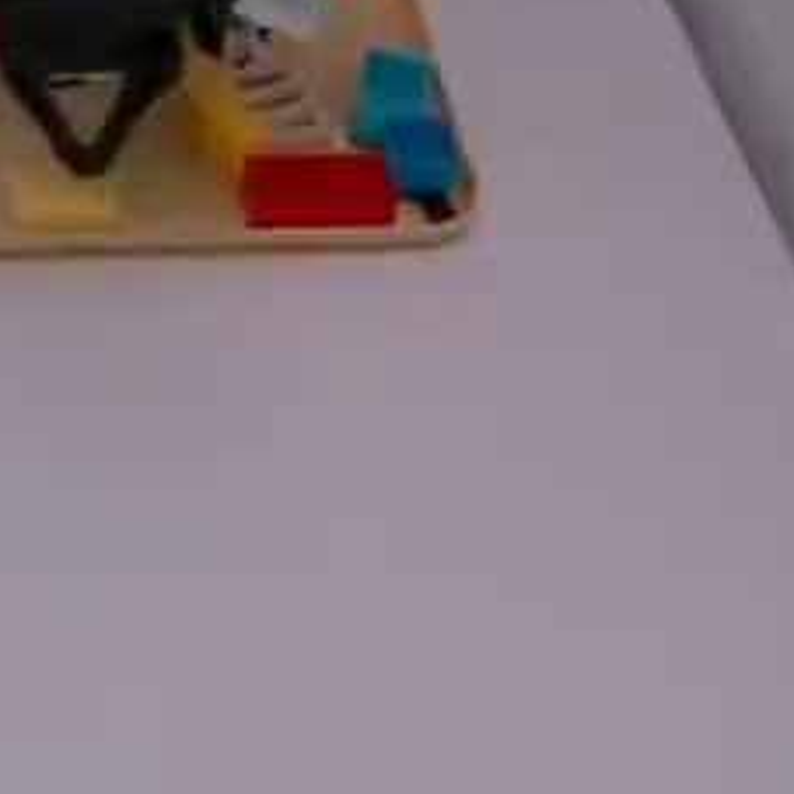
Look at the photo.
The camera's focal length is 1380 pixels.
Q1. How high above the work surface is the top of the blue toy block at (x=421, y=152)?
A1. It reaches 28 mm.

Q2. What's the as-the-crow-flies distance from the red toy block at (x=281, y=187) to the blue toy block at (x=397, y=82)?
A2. The distance is about 95 mm.

